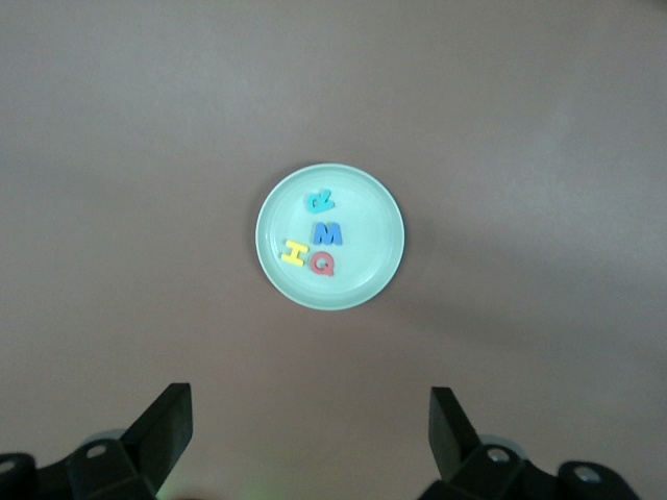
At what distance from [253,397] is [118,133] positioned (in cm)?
42.6

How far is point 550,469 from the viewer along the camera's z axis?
66.4 centimetres

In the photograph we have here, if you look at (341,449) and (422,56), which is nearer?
(422,56)

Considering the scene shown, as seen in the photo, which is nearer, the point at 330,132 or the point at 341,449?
the point at 330,132

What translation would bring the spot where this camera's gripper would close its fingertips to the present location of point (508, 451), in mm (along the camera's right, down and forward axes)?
(56, -10, -59)

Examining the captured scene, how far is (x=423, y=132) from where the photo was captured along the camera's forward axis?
53.9 centimetres

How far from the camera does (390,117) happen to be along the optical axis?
0.534m

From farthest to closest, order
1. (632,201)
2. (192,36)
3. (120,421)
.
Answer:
(120,421) → (632,201) → (192,36)

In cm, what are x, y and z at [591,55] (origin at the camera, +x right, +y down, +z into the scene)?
(33.1, -25.8, 52.0)

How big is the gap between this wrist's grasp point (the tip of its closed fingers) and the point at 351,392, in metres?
0.487

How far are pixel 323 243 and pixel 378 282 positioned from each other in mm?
94

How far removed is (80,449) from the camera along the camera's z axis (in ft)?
0.347

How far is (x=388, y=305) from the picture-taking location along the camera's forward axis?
594 millimetres

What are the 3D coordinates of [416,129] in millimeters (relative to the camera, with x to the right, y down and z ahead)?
(106, -166, 538)

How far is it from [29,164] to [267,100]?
0.334 meters

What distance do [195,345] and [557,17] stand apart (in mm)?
666

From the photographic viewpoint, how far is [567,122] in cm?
53.8

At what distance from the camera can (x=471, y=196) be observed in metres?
0.559

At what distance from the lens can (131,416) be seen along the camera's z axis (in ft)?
2.069

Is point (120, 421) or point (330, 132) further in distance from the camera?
point (120, 421)

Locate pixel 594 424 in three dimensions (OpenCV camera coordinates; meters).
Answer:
(0.416, 0.275, 0.646)

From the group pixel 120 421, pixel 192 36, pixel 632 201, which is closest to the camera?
pixel 192 36

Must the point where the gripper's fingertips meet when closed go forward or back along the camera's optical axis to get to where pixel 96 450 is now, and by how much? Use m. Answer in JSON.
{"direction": "back", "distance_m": 0.061}

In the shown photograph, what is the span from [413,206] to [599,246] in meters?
0.279

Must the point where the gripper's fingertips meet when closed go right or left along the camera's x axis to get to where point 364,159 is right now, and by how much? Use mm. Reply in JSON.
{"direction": "right", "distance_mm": 47}

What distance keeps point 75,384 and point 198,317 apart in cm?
22.8

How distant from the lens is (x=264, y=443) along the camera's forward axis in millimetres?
645
